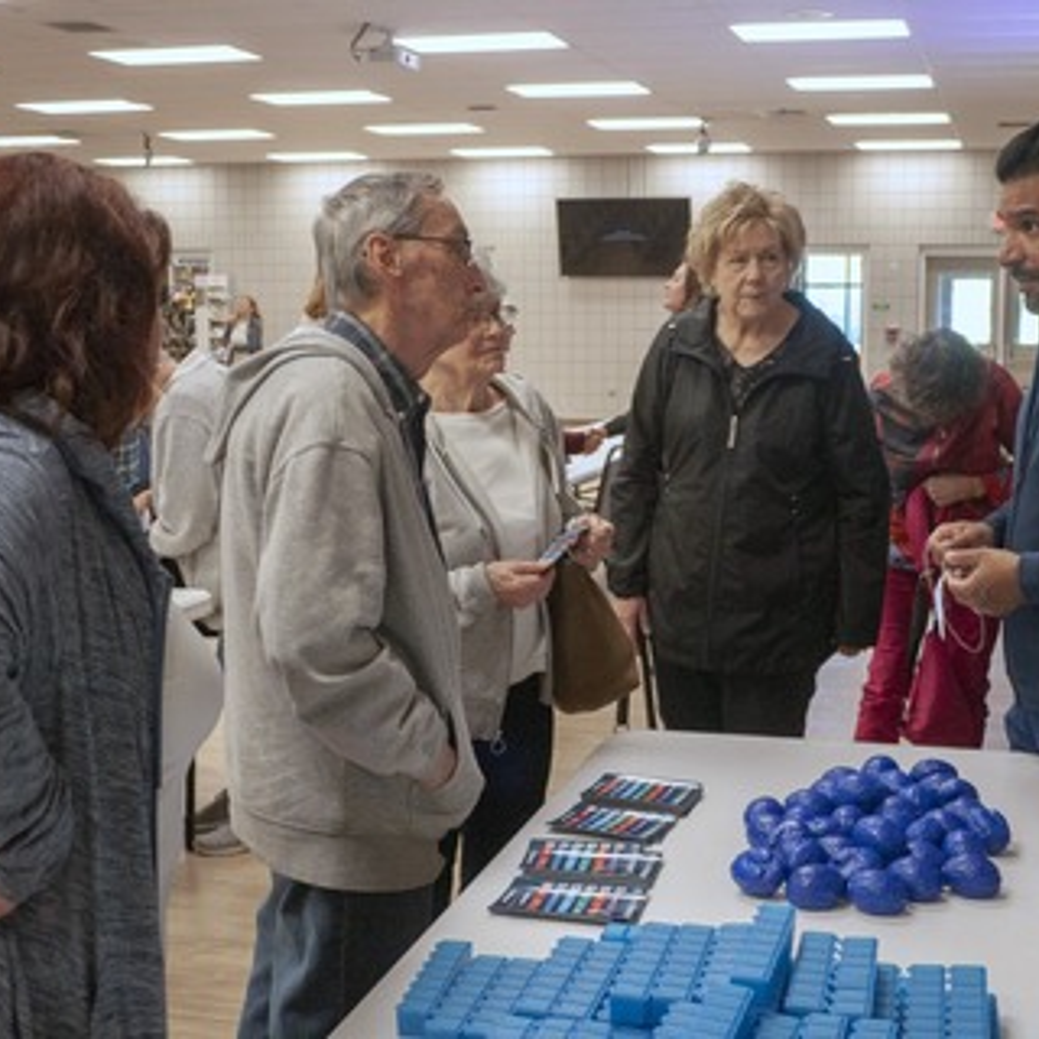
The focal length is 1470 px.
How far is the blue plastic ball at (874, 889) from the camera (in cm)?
169.1
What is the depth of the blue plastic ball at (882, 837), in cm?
181.3
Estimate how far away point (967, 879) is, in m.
1.75
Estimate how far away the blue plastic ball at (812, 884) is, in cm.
170.0
